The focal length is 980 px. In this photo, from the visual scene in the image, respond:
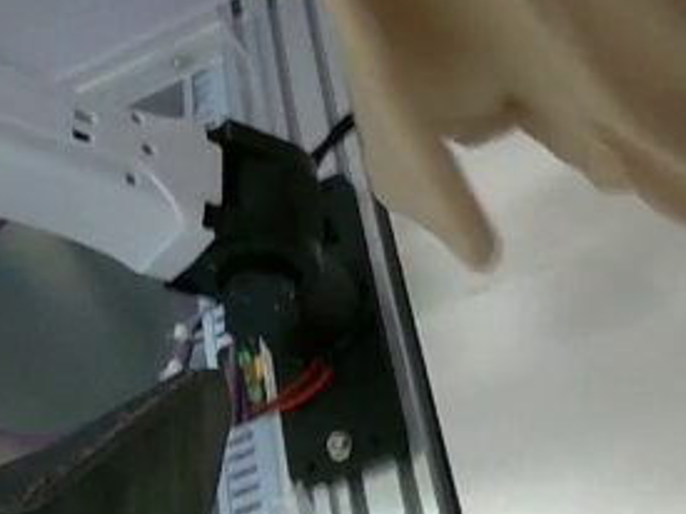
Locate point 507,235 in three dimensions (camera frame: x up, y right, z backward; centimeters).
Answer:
(1.3, 9.8, -57.3)

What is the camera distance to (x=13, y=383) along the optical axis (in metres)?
0.698

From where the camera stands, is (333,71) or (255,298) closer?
(255,298)

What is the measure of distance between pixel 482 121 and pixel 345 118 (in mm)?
271

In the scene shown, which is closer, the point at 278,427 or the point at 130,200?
the point at 130,200

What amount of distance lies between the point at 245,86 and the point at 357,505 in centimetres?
33.7

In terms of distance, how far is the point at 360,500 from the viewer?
537mm

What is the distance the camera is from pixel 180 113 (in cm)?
75.4

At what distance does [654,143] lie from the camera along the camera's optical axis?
1.259ft

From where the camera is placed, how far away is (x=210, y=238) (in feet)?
1.569

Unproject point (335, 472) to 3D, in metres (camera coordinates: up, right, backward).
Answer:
(-0.119, -0.003, -0.545)

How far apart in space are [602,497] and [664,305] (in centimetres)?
10.8

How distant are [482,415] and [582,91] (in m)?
0.218

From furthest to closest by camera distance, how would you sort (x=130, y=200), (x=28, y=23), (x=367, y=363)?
(x=28, y=23) → (x=367, y=363) → (x=130, y=200)

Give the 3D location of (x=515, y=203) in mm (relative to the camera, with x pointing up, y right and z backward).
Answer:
(32, 104, -582)

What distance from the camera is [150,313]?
2.201 ft

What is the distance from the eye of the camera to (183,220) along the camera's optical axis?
46.8 centimetres

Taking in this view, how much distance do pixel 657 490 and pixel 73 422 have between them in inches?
14.83

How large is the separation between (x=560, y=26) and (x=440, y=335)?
25.2 centimetres

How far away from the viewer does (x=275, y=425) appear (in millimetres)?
585

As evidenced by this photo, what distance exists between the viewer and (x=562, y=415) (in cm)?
50.4

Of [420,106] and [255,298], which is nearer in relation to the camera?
[420,106]

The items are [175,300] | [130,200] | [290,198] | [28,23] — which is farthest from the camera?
[28,23]
